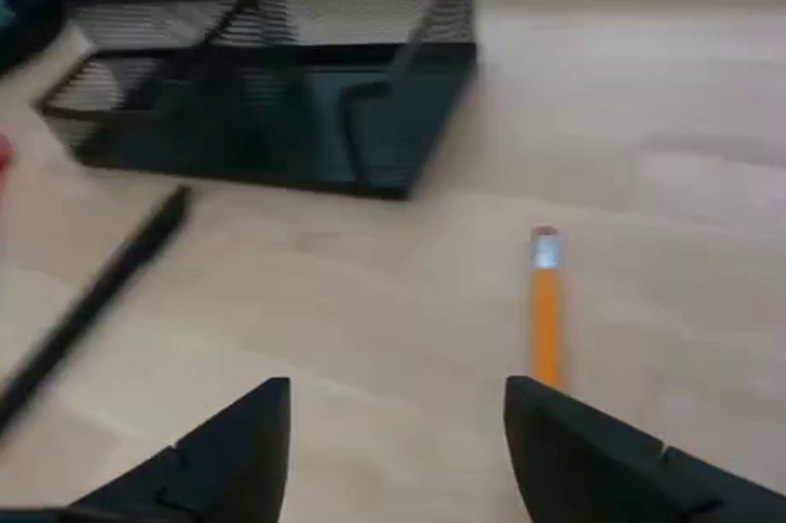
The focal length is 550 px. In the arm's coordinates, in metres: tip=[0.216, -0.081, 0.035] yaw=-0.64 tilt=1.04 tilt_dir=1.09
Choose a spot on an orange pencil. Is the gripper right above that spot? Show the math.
Orange pencil: pixel (542, 337)
Going straight down, the gripper lands at: (434, 491)
Gap right in the image ≈ 0.039 m
Gap up in the image ≈ 0.044 m
Image right, in the arm's axes = (cos(yaw), sin(yaw)) = (cos(-0.64), sin(-0.64)) = (0.802, -0.597)
Image up, in the arm's axes = (-sin(yaw), cos(yaw)) = (0.597, 0.802)
Move = gap right × image right + gap up × image up = 0.039 × (0.802, -0.597) + 0.044 × (0.597, 0.802) = (0.058, 0.012) m
Goal = tip + move = (0.216, -0.081) + (0.058, 0.012) = (0.274, -0.069) m
Length of the move = √(0.058² + 0.012²) = 0.059 m
Lined up (within 0.02 m)? 0.059 ≥ 0.02, so no
